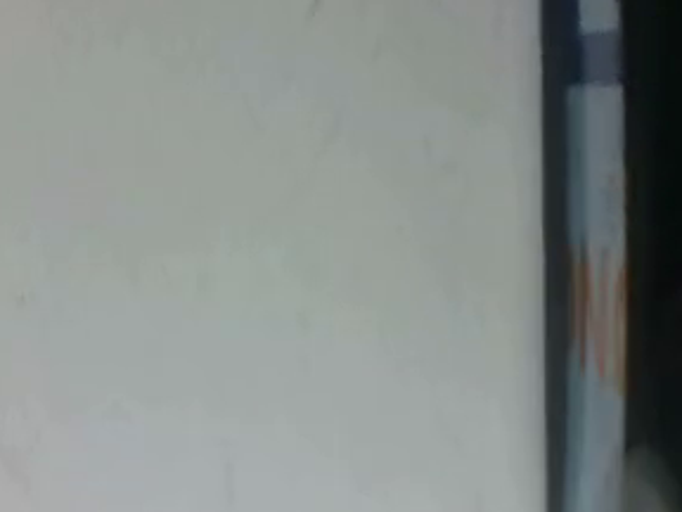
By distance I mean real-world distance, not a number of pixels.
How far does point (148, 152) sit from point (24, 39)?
27mm

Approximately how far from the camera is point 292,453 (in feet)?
0.77

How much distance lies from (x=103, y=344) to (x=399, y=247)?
2.01 inches

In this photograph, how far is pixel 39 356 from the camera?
0.760ft

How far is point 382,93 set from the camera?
22.9 centimetres

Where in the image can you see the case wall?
[588, 169]

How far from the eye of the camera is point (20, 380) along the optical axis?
0.761 ft

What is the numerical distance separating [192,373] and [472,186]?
2.15 inches

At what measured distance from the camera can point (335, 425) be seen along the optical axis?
0.772 feet

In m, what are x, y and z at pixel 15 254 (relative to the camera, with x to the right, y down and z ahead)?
(-0.053, 0.000, 0.229)

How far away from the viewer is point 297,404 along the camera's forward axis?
23.4cm

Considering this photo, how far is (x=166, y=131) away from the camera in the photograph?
0.23 m

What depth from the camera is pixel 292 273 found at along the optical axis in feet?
0.76

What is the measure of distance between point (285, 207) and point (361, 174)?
0.044 feet

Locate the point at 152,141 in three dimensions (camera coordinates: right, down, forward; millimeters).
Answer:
(-30, -19, 227)
